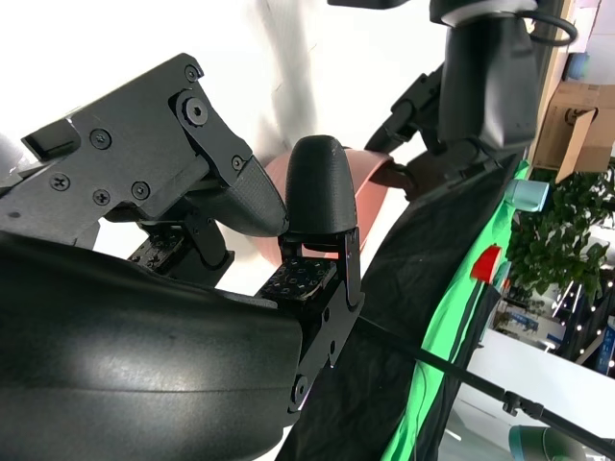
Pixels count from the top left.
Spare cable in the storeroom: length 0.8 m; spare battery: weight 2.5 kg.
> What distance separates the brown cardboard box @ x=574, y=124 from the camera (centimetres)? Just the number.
140.2
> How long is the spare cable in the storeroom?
0.8 m
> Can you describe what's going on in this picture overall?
Black robot grippers are working around a pink object on a white surface. Black and green cloth lies beyond it, along with a few small items. A cardboard box and leafy green plants are visible in the background.
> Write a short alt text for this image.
Black robot grippers reach for a pink object on a white surface.
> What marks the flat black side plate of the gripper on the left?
Several round screw heads
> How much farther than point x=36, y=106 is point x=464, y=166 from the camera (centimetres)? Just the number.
7.6
